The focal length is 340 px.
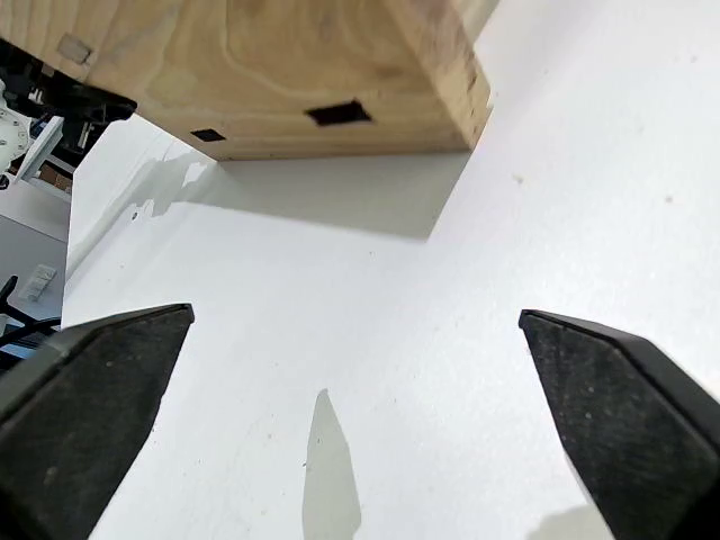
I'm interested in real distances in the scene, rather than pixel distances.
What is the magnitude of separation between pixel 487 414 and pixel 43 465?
0.103 m

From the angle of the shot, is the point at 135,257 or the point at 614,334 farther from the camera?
the point at 135,257

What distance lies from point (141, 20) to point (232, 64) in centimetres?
4.3

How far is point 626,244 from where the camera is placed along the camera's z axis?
105 millimetres

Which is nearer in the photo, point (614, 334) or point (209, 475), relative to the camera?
point (614, 334)

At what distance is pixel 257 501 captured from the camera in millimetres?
137

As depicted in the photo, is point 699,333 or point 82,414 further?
point 699,333

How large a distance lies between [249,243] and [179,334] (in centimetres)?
12.9

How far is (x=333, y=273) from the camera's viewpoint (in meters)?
0.166

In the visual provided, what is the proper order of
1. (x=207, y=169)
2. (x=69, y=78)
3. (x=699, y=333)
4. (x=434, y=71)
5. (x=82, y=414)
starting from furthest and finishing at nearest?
(x=207, y=169)
(x=69, y=78)
(x=434, y=71)
(x=699, y=333)
(x=82, y=414)

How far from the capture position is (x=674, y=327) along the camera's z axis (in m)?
0.089

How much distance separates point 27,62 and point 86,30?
107mm

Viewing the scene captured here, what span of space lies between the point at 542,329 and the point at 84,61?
0.273 meters

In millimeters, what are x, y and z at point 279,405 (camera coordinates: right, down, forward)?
(-35, 50, 150)

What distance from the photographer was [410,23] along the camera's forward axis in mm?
104

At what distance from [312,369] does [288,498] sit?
1.92 inches

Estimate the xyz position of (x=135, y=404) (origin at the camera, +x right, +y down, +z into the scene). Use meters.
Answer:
(-0.050, 0.026, 0.077)

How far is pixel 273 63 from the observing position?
140 mm

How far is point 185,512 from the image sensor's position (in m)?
0.154

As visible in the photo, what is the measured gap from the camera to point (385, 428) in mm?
120

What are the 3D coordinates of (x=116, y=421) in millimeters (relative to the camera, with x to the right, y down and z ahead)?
(-50, 27, 71)

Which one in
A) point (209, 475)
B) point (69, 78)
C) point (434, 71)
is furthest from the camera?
point (69, 78)

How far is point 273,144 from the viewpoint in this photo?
0.713ft
